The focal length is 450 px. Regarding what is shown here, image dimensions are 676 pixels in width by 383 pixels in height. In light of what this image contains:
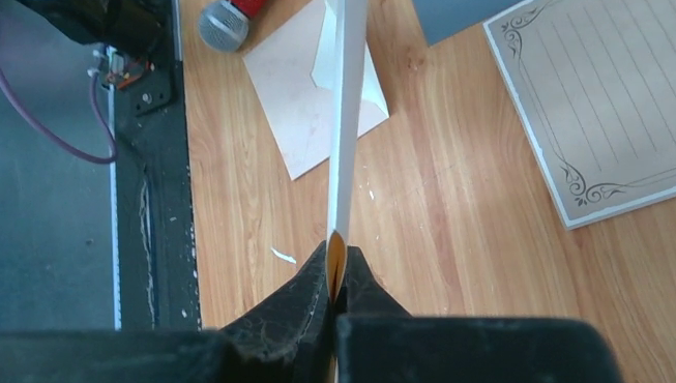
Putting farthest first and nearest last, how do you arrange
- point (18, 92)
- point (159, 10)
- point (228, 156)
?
point (18, 92), point (159, 10), point (228, 156)

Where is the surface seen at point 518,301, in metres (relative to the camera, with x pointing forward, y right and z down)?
(0.323, 0.135, 0.082)

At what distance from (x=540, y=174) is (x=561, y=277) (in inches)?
3.08

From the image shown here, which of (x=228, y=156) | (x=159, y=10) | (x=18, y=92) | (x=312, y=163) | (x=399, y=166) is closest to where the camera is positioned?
(x=399, y=166)

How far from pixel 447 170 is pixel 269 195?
0.594 feet

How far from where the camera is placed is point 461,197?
357 millimetres

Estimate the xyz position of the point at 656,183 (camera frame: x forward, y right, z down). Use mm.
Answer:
(292, 218, -5)

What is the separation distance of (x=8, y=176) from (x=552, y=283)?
0.747 m

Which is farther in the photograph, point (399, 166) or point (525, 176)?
point (399, 166)

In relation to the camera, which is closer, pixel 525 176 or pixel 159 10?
pixel 525 176

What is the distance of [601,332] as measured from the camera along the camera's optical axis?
294 mm

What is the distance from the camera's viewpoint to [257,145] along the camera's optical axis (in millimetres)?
466

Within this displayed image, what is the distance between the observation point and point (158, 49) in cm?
55.2

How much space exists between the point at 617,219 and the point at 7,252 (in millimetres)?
756

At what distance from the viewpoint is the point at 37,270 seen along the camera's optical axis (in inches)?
23.97

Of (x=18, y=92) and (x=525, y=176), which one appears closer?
(x=525, y=176)

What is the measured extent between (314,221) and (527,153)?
0.196 metres

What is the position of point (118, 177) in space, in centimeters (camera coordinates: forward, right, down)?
(55.8, -26.9, -1.7)

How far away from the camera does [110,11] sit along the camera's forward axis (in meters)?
0.499

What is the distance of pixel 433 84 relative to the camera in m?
0.384

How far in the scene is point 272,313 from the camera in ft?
0.289

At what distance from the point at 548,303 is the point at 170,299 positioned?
0.380 metres

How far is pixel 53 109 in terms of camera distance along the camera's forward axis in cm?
65.3
